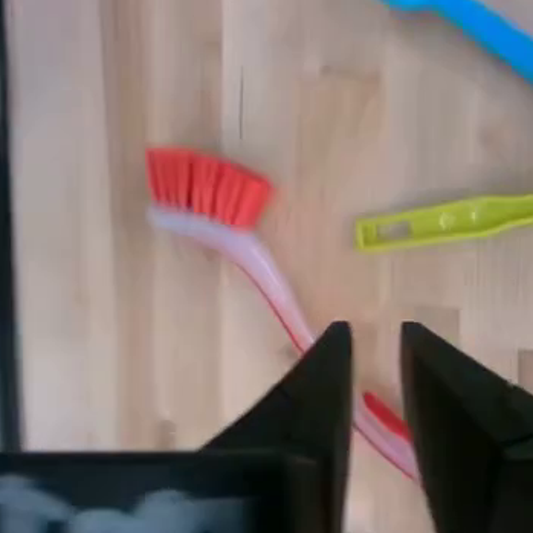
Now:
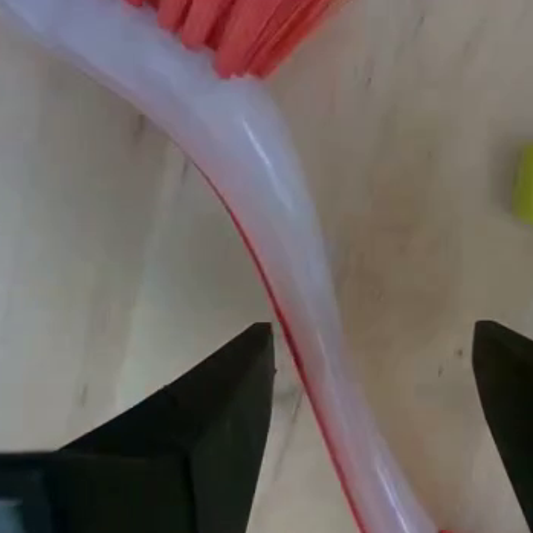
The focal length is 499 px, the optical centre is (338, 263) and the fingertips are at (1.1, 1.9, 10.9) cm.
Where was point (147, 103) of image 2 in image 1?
[215, 247]
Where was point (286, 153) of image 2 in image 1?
[270, 252]
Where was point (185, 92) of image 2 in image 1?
[227, 241]
